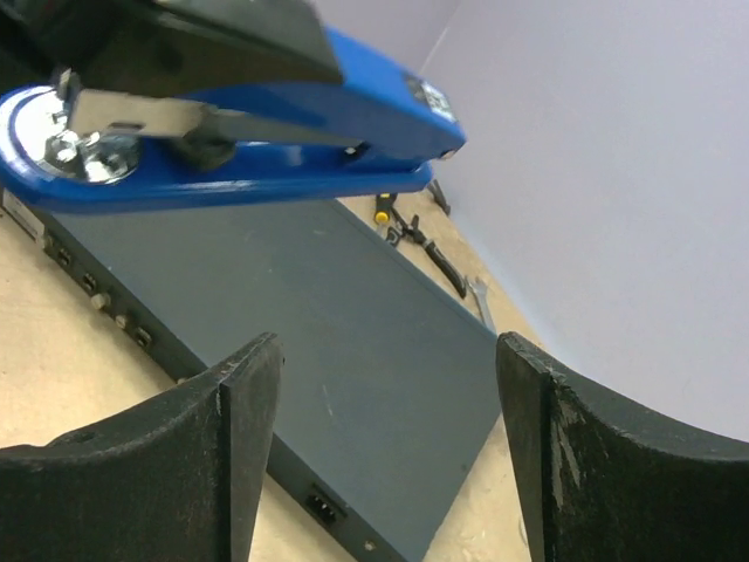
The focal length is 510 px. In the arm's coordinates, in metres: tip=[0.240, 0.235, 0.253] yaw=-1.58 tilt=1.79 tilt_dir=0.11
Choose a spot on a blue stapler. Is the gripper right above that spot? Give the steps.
Blue stapler: pixel (179, 104)
Going straight down, the gripper lands: below the picture
Error right in the picture ≈ -0.076 m
Error up in the picture ≈ 0.018 m
Picture right, in the arm's axes = (cos(yaw), sin(yaw)) = (cos(-1.58), sin(-1.58)) = (-0.009, -1.000)
Picture up, in the arm's axes = (-sin(yaw), cos(yaw)) = (1.000, -0.009)
Move = error right · picture right + error up · picture up = -0.076 · (-0.009, -1.000) + 0.018 · (1.000, -0.009) = (0.019, 0.076) m
Goal = tip + move = (0.240, 0.235) + (0.019, 0.076) = (0.259, 0.311) m
Length of the move = √(0.019² + 0.076²) = 0.078 m
Lined up (within 0.02 m)? 0.078 ≥ 0.02, so no
